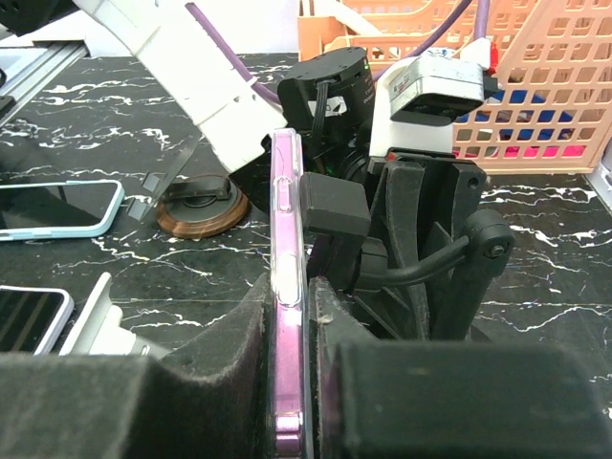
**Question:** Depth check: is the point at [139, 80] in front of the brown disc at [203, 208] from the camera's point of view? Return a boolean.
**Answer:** False

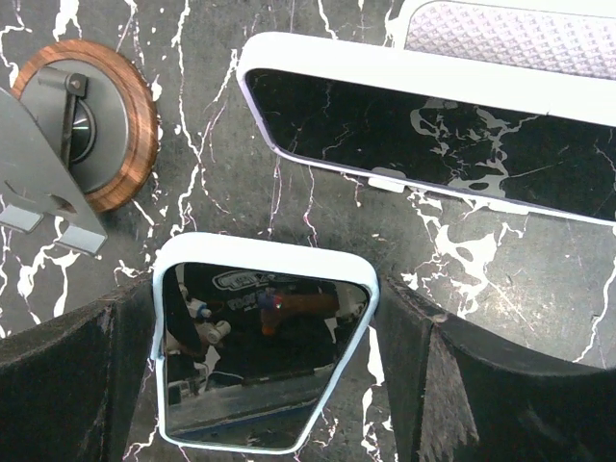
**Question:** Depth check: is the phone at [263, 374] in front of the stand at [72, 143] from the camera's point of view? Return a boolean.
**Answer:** True

